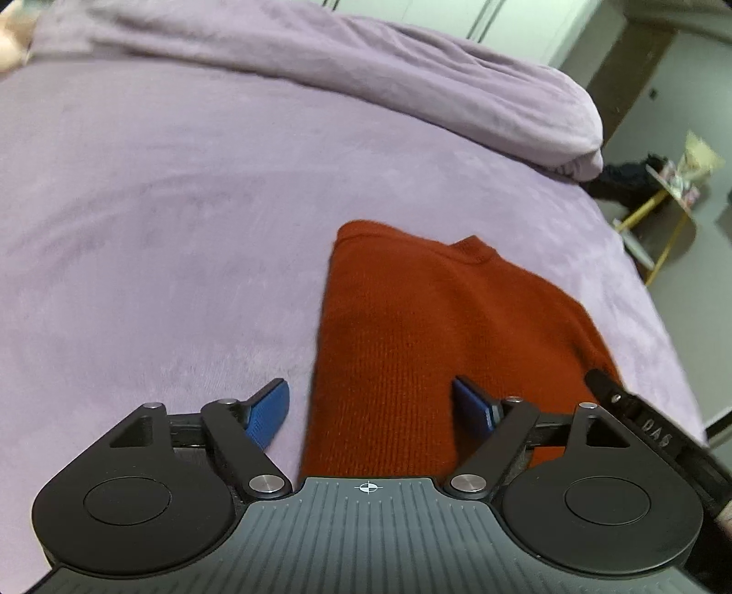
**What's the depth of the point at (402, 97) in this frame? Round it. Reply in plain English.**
The range from the camera to the point at (402, 97) is 0.46 metres.

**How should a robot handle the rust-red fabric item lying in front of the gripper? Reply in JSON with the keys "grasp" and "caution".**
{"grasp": "pinch a fold of the fabric gently and lift slowly", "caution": "avoid pulling the sheet underneath along with it"}

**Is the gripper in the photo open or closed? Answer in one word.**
Open

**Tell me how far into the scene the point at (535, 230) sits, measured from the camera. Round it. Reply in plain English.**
The point at (535, 230) lies at roughly 0.36 metres from the camera.

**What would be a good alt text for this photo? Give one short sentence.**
A two-fingered gripper reaches toward a rust-red fabric item on a lavender-covered bed.

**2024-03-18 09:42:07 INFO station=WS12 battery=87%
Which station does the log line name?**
Station WS12

